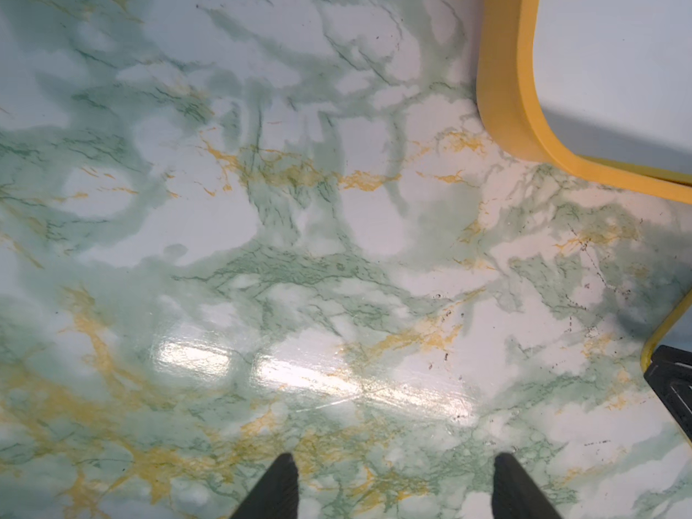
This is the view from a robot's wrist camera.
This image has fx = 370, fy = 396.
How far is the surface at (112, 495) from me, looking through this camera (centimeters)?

Depth: 22.8 cm.

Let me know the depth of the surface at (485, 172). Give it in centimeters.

I'd estimate 23.4 cm.

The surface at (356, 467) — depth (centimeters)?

Estimated at 25.1 cm.

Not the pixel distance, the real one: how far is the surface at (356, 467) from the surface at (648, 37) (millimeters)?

About 323 mm.

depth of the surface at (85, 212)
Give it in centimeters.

I'd say 20.2 cm.

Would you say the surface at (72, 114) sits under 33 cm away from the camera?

yes

